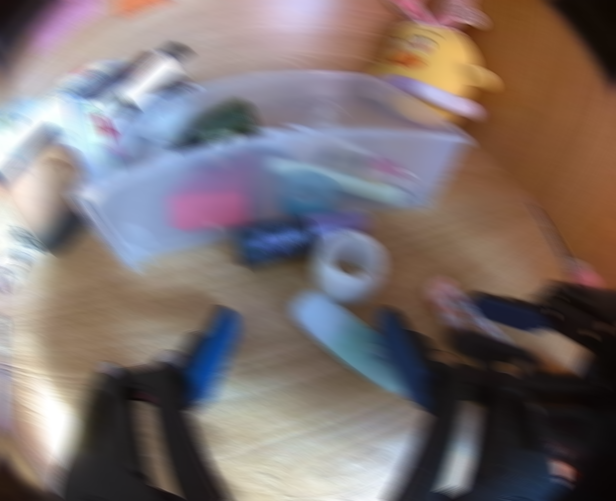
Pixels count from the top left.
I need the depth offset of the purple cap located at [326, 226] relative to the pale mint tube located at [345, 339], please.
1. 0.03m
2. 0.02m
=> 1. 0.03m
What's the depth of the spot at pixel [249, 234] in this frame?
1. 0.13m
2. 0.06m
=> 1. 0.13m
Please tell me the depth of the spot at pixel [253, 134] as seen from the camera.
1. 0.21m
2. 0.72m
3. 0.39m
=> 1. 0.21m
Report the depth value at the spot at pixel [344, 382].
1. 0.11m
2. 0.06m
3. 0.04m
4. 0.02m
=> 1. 0.11m
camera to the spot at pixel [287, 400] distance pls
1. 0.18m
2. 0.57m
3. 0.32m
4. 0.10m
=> 4. 0.10m
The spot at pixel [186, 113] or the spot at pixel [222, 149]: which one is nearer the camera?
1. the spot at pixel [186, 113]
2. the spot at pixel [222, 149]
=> 2. the spot at pixel [222, 149]
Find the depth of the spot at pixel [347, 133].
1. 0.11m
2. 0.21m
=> 1. 0.11m
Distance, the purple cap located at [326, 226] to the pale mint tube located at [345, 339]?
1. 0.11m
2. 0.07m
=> 2. 0.07m
